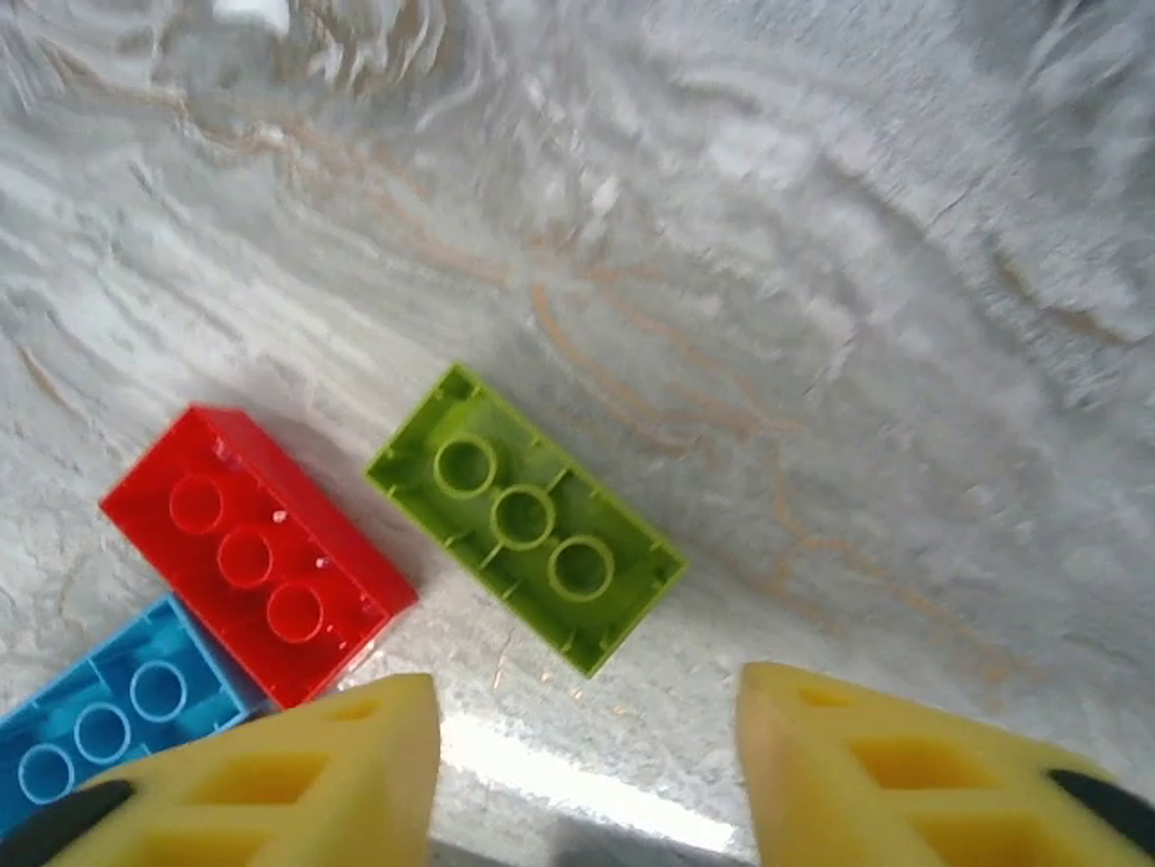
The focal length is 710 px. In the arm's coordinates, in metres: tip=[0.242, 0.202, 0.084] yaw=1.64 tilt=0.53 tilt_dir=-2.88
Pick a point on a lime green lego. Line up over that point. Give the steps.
Lime green lego: pixel (580, 568)
Spot straight below the gripper: (615, 626)
Error right in the picture ≈ -0.007 m
Error up in the picture ≈ 0.012 m
Picture right, in the arm's axes = (cos(yaw), sin(yaw)) = (cos(1.64), sin(1.64)) = (-0.069, 0.998)
Picture up, in the arm's axes = (-sin(yaw), cos(yaw)) = (-0.998, -0.069)
Move = error right · picture right + error up · picture up = -0.007 · (-0.069, 0.998) + 0.012 · (-0.998, -0.069) = (-0.011, -0.008) m
Target = tip + move = (0.242, 0.202) + (-0.011, -0.008) = (0.231, 0.194) m
Distance to move = √((-0.011)² + (-0.008)²) = 0.014 m
Lined up already (within 0.02 m)? 0.014 < 0.02, so yes
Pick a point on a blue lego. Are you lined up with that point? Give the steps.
Blue lego: pixel (157, 687)
Spot straight below the gripper: (615, 626)
Error right in the picture ≈ -0.101 m
Error up in the picture ≈ -0.014 m
Picture right, in the arm's axes = (cos(yaw), sin(yaw)) = (cos(1.64), sin(1.64)) = (-0.069, 0.998)
Picture up, in the arm's axes = (-sin(yaw), cos(yaw)) = (-0.998, -0.069)
Move = error right · picture right + error up · picture up = -0.101 · (-0.069, 0.998) + (-0.014) · (-0.998, -0.069) = (0.021, -0.100) m
Target = tip + move = (0.242, 0.202) + (0.021, -0.100) = (0.263, 0.102) m
Distance to move = √(0.021² + (-0.100)²) = 0.102 m
Lined up (within 0.02 m)? 0.102 ≥ 0.02, so no
